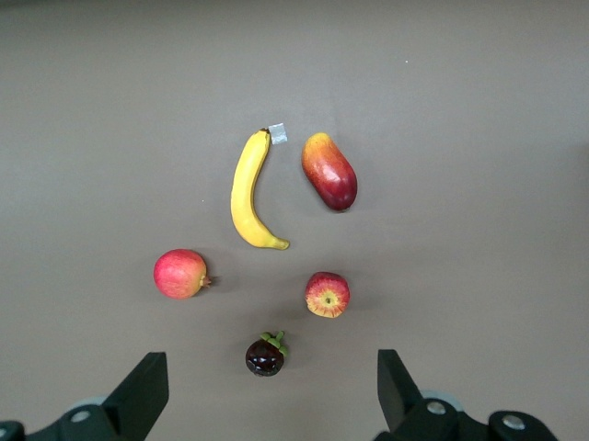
> What is the distance between the camera and the banana at (247,188)?
about 54 centimetres
> Moving forward 70 centimetres along where it's aimed, does the hand stay short of the apple at (327,294)? Return a boolean.
false
> if the hand moves 20 centimetres straight ahead, does it still fall short of the dark mangosteen at (265,356)
Return a boolean.
true
> Please estimate how far the red-orange round fruit at (181,272) lies ahead of the gripper tips along its pointing axis.
about 36 centimetres
> How far in front of the end effector tip, along its axis, is the oblong red-yellow fruit at (330,171)?
about 36 centimetres
> Is the apple at (327,294) to your left, gripper-wise? Return a boolean.
false
> Report the horizontal and vertical correction that brings the gripper in line with the oblong red-yellow fruit at (330,171).
right 6 centimetres, then up 11 centimetres
